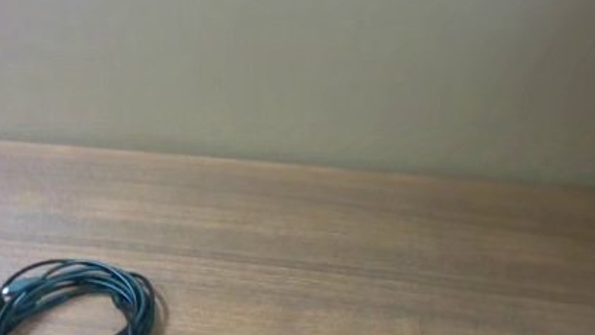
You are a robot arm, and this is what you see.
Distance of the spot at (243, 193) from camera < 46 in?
yep

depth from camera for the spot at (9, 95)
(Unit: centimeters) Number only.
66.7

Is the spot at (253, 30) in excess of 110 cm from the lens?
nope

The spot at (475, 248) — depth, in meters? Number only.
0.468

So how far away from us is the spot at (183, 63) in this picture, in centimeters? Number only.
61.9

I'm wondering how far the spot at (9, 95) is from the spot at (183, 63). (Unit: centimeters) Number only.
25.8

